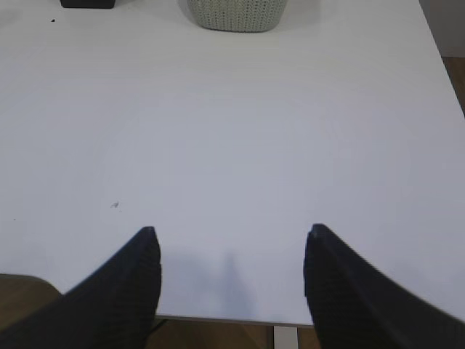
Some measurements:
how far left-right is the sage-green basket at x=236, y=14 relative to the hand
1.6 cm right
how far ahead along the gripper direction is the sage-green basket at x=236, y=14
about 40.6 cm
Is it an upward or downward move in the gripper's image to point at the sage-green basket at x=236, y=14?
up
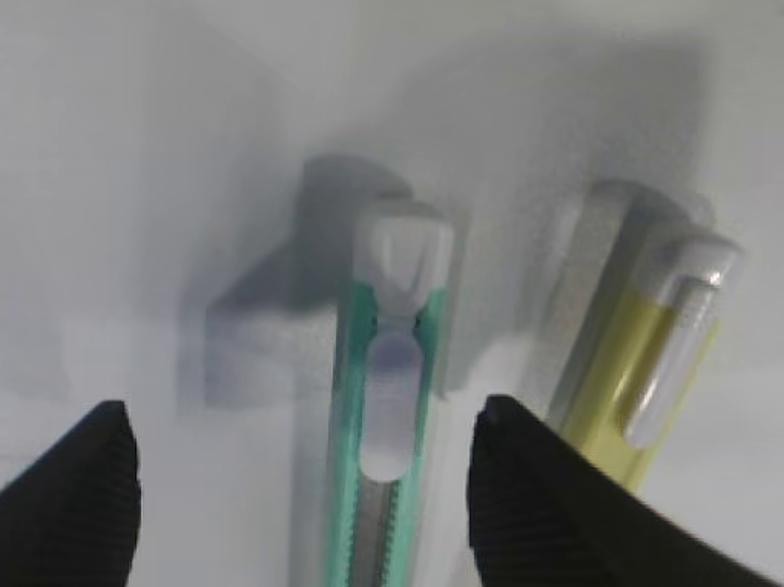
how far left-right is the green knife at x=382, y=443 relative to the hand
1.4 cm right
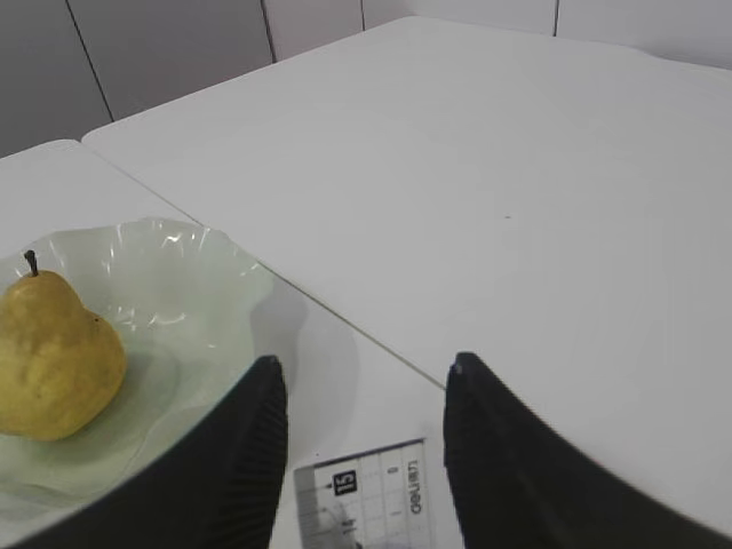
how far left-right is the plate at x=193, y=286 relative to the hand
10.9 cm left
